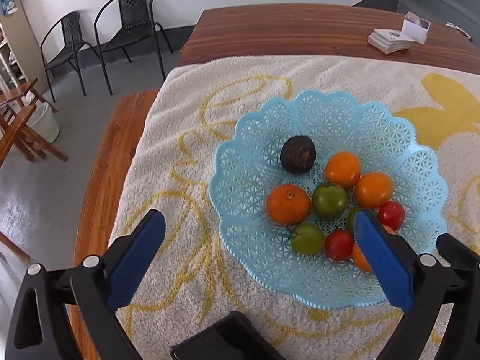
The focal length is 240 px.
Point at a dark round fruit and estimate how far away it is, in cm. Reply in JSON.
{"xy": [297, 153], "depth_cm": 22.9}
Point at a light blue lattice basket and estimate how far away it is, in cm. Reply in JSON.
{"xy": [252, 140], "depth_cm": 23.6}
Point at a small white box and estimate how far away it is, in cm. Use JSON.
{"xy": [417, 27], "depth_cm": 45.6}
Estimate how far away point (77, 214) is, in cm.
101.8
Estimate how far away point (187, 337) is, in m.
0.147
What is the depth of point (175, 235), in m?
0.211
